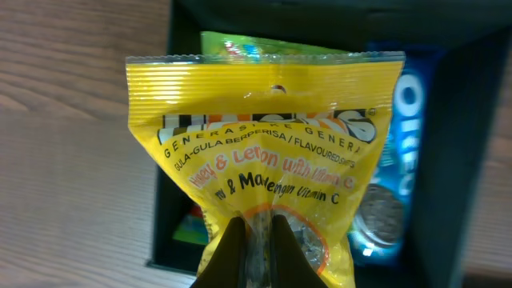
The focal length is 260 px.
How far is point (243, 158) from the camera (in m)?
0.10
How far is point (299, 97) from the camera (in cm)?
10.4
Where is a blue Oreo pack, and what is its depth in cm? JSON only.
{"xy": [381, 219], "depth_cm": 19.0}
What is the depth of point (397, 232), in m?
0.19
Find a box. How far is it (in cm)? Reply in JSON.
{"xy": [340, 24], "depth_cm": 16.8}
